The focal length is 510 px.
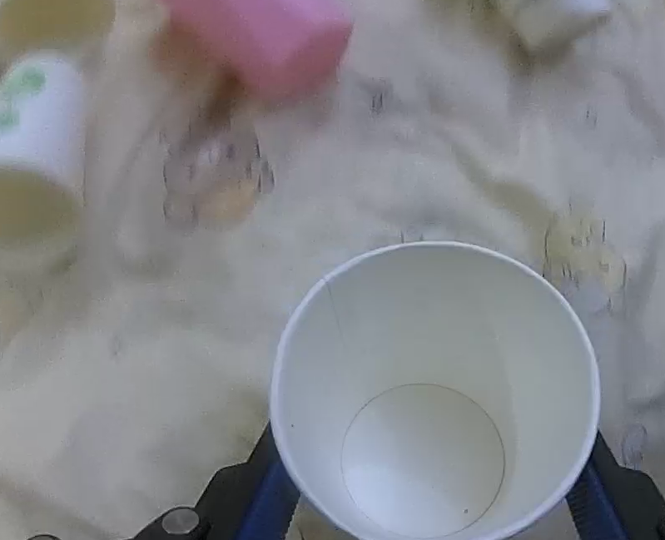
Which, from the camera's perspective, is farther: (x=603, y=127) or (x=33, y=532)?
(x=603, y=127)

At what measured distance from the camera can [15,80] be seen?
0.192 metres

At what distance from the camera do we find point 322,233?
0.218 metres

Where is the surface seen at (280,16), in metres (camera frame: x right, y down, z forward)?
(-0.026, -0.108, 0.201)

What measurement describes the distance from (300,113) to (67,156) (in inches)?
4.35

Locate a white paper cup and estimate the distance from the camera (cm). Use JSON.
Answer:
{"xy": [434, 395], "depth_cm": 13.7}

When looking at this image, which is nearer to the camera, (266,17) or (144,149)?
(266,17)

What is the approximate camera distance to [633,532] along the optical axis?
6.5 cm

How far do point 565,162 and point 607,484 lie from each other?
0.186m

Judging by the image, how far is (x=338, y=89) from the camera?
0.245 metres

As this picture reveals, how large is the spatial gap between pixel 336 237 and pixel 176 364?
0.084 m

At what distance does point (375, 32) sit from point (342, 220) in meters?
0.110

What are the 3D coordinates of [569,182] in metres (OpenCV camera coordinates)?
(0.111, -0.043, 0.222)

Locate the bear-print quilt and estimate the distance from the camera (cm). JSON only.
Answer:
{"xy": [595, 158], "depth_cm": 22.9}

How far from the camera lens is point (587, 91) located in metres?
0.242

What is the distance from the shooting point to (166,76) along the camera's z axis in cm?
24.4

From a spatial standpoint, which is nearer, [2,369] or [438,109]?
[2,369]

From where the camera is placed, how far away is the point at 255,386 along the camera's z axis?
184 mm

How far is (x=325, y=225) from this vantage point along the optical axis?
219 mm
